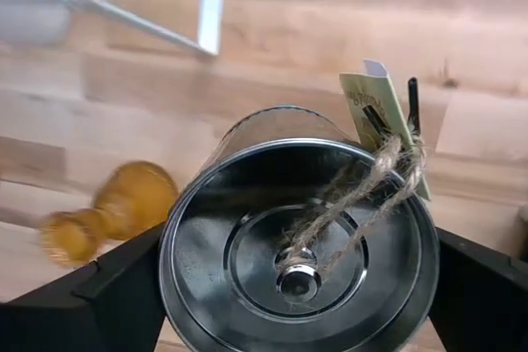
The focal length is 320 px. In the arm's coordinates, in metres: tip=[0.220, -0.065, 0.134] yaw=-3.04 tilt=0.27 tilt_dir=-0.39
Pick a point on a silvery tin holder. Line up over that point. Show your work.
Silvery tin holder: at (253, 303)
Spot straight below the gripper: (298, 231)
Offset right in the image ~ -0.010 m
Offset up in the image ~ -0.015 m
Image right, in the arm's axes = (cos(yaw), sin(yaw)) = (cos(-3.04), sin(-3.04)) = (-0.995, -0.101)
Image up, in the arm's axes = (-sin(yaw), cos(yaw)) = (0.101, -0.995)
Move = offset right * image right + offset up * image up = -0.010 * (-0.995, -0.101) + (-0.015) * (0.101, -0.995) = (0.008, 0.016) m
New position = tip + move = (0.220, -0.065) + (0.008, 0.016) = (0.228, -0.049) m
Distance to move = sqrt(0.008**2 + 0.016**2) = 0.018 m
Lined up to begin with (within 0.02 m)? 0.018 < 0.02, so yes
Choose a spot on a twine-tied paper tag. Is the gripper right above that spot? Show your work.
Twine-tied paper tag: at (379, 98)
Spot straight below the gripper: (298, 231)
Offset right in the image ~ 0.022 m
Offset up in the image ~ 0.044 m
Image right, in the arm's axes = (cos(yaw), sin(yaw)) = (cos(-3.04), sin(-3.04)) = (-0.995, -0.101)
Image up, in the arm's axes = (-sin(yaw), cos(yaw)) = (0.101, -0.995)
Move = offset right * image right + offset up * image up = 0.022 * (-0.995, -0.101) + 0.044 * (0.101, -0.995) = (-0.017, -0.046) m
New position = tip + move = (0.220, -0.065) + (-0.017, -0.046) = (0.203, -0.111) m
Distance to move = sqrt((-0.017)**2 + (-0.046)**2) = 0.049 m
Lined up (within 0.02 m)? 0.049 >= 0.02, so no
